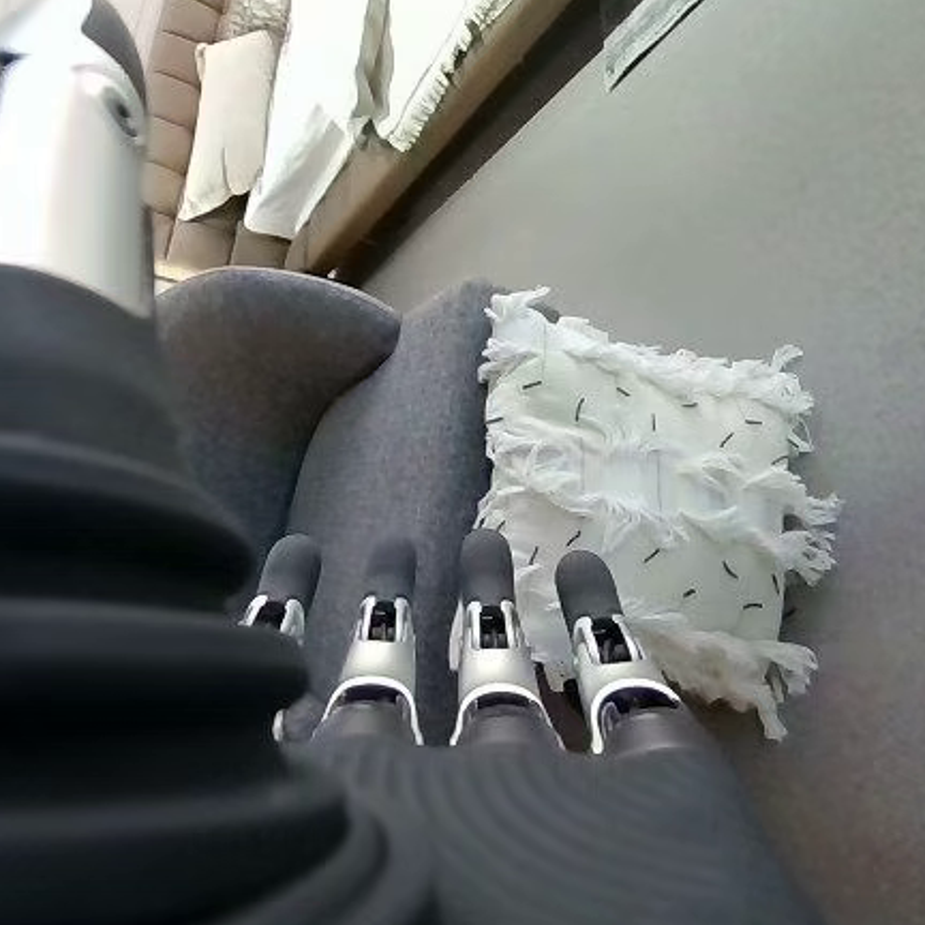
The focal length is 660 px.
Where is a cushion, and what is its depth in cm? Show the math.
Location: (645, 480)
Edge pixels: (492, 475), (834, 555)
Apparent size = √((834 - 492)² + (555 - 475)²) = 351 px
Actual size ≈ 38.4 cm
Distance = focal length × actual size / apparent size = 660 × 38.4 / 351 = 72.2 cm
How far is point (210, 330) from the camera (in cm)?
107.6
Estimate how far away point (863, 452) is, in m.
0.745
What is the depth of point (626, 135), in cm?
125.4
